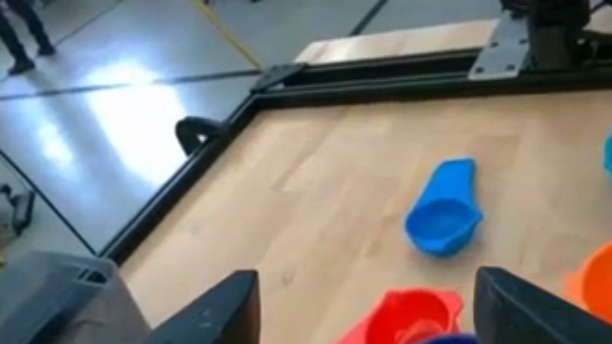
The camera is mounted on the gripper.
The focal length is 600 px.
Prompt: What's the range from the camera to the spot at <172, 49>? Reply in plain English.
Response: About 4.34 metres.

Prompt: Determine the distance from the spot at <69, 39> to the spot at <172, 49>. Reply in plain English.
Response: Around 1.69 metres.

Prompt: Please report the distance between the lens and the spot at <69, 39>. Reply in plain English.
Response: Maybe 5.49 metres.

Prompt: Checking: how far is the spot at <263, 60> from my camera right now? Reply in plain English.
Response: Looks like 3.47 metres.

Prompt: What's the depth of the spot at <152, 73> in this frame? Reply in plain English.
Response: 4.07 metres, roughly.

